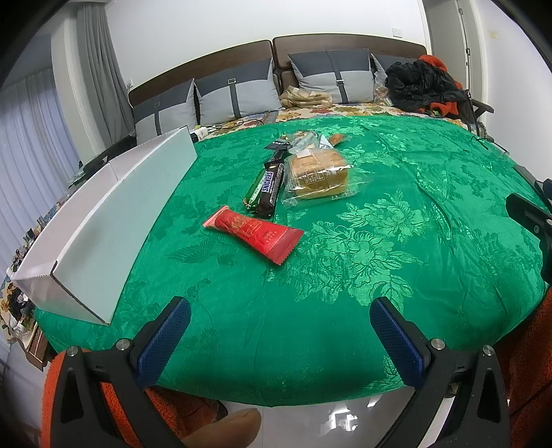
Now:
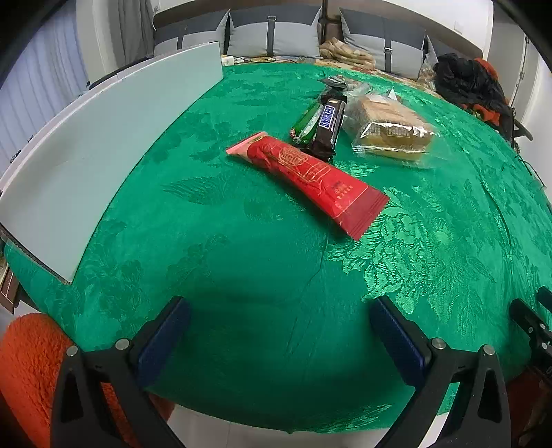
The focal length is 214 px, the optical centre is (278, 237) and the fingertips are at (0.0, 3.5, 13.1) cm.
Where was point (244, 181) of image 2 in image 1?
[217, 243]
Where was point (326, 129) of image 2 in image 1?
[266, 192]
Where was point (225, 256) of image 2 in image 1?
[209, 290]
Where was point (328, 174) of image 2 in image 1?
[260, 227]
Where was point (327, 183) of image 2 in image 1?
[260, 234]
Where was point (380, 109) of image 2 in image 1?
[301, 164]
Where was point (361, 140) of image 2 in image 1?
[291, 193]
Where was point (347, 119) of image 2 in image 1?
[286, 177]
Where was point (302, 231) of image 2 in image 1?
[252, 267]
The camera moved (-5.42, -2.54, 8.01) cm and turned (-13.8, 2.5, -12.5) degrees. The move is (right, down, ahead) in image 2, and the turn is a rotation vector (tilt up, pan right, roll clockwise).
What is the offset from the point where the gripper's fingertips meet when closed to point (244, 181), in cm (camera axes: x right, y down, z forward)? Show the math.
Match in image 1: (217, 243)
Lens distortion: too large to triangulate
Depth ≈ 17.4 cm
Right of the camera ≈ -2.8 cm
Down from the camera ≈ -4.7 cm
From the fingertips = (right, down, depth) - fingertips = (-2.8, -4.7, 17.4) - (0.0, 3.5, 13.1) = (-2.8, -8.2, 4.3) cm
Would closing now pinch that exact spot? no
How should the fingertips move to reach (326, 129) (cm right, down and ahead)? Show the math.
Match in image 1: (266, 192)
Lens distortion: too large to triangulate
Depth ≈ 18.9 cm
Right of the camera ≈ 4.8 cm
Down from the camera ≈ -10.8 cm
From the fingertips = (right, down, depth) - fingertips = (4.8, -10.8, 18.9) - (0.0, 3.5, 13.1) = (4.8, -14.3, 5.8) cm
Would closing now pinch that exact spot? no
